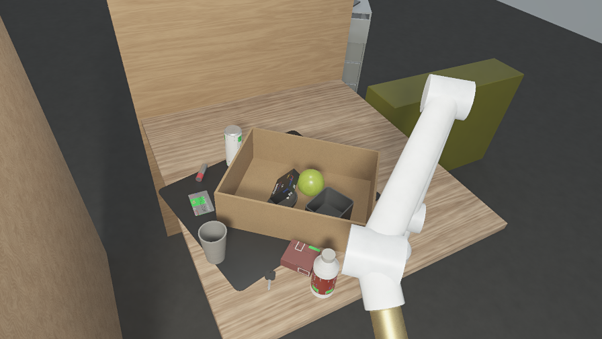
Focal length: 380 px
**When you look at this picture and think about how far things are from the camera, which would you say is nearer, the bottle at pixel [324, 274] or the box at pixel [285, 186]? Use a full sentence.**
Checking the bottle at pixel [324, 274] against the box at pixel [285, 186], the one with less depth is the bottle.

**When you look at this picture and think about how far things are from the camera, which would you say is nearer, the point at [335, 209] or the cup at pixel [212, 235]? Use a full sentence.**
Checking the point at [335, 209] against the cup at pixel [212, 235], the one with less depth is the cup at pixel [212, 235].

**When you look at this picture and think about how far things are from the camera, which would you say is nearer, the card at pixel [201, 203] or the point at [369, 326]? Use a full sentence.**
Checking the card at pixel [201, 203] against the point at [369, 326], the one with less depth is the card at pixel [201, 203].

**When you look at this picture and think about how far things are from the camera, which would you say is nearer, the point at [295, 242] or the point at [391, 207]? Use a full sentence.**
Checking the point at [295, 242] against the point at [391, 207], the one with less depth is the point at [391, 207].

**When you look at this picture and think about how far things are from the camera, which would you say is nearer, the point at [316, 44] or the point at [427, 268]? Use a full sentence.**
Checking the point at [316, 44] against the point at [427, 268], the one with less depth is the point at [316, 44].

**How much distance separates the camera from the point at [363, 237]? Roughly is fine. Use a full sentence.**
The camera is separated from the point at [363, 237] by 521 mm.

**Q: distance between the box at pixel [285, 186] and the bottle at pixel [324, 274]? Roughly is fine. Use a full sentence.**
From the box at pixel [285, 186] to the bottle at pixel [324, 274] it is 270 mm.

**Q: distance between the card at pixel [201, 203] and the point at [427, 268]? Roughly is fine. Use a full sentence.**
The distance of the card at pixel [201, 203] from the point at [427, 268] is about 1173 mm.

